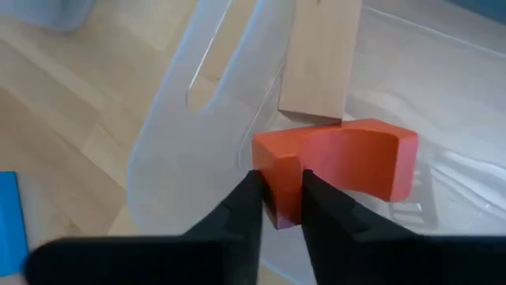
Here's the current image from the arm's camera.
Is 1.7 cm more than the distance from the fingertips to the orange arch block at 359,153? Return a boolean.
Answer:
false
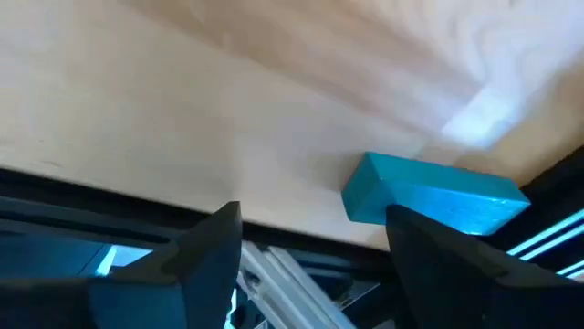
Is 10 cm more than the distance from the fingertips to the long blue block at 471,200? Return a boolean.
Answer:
true
